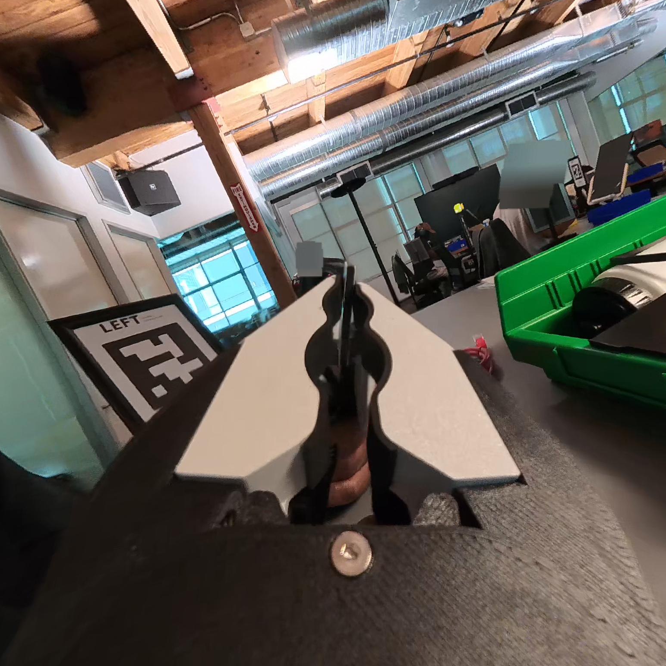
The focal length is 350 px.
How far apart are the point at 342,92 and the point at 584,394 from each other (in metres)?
5.210

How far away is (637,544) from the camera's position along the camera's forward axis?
14.5 cm

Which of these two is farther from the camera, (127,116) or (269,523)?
(127,116)

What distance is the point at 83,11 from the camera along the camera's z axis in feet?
7.705

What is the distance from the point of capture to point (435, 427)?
0.075 meters

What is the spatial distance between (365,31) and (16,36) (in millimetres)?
2369

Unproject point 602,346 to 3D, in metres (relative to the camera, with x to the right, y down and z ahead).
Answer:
(0.164, 0.008, 0.201)

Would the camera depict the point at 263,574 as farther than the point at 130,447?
No

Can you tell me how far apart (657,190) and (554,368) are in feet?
16.910

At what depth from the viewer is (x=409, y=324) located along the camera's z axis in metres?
0.106

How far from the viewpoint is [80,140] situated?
293.4 cm

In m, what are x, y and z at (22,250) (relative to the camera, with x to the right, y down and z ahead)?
(-1.973, -0.545, 2.327)

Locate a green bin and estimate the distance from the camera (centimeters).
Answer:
[620, 374], 19.1 centimeters

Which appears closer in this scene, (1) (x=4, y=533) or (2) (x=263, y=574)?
(2) (x=263, y=574)

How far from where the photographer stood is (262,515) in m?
0.061

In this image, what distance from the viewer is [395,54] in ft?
12.623

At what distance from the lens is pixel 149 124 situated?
2.948 meters

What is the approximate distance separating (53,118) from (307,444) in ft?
13.204
